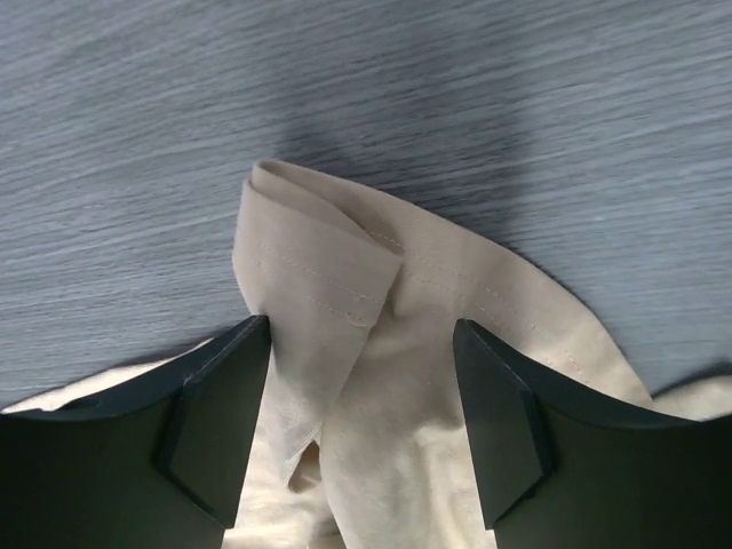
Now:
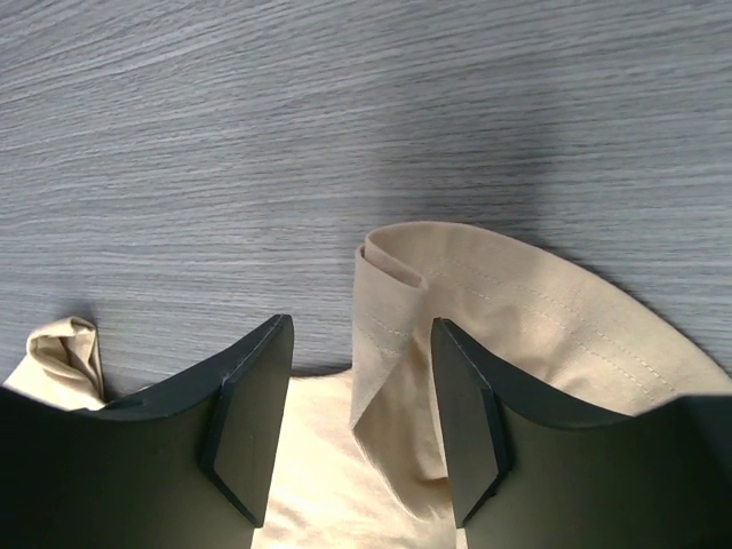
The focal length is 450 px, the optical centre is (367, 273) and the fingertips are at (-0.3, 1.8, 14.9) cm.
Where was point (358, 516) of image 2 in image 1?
[253, 490]
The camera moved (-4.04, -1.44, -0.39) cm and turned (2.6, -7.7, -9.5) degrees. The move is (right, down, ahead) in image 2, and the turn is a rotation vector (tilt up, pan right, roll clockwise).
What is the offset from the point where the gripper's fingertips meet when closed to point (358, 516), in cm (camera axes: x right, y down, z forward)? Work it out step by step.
Same point in image 1: (253, 490)
Lens distortion: small
Corrected for the turn = (253, 490) rotated by (-2.6, 7.7, 9.5) degrees = (278, 492)
Parallax in x = 278 - 358 = -80 px
Pixels from centre = 278 - 367 = -89 px
Depth = (focal length * move right - pixels from centre * move ahead) / parallax = (450 * (-4.04) - (-89) * (-0.39)) / (-80) = (-1818 - 34.71) / (-80) = -1852.71 / (-80) = 23.2 cm
Right of the camera = (x - centre x) * depth / focal length = (358 - 367) * 23.2 / 450 = -0.5 cm
Down from the camera = (y - centre y) * depth / focal length = (516 - 273) * 23.2 / 450 = 12.5 cm
From the fingertips = (right, down, depth) - fingertips = (-0.5, 12.5, 23.2) - (-0.3, 1.8, 14.9) = (-0.2, 10.7, 8.3) cm
Would the fingertips close on that exact spot? no
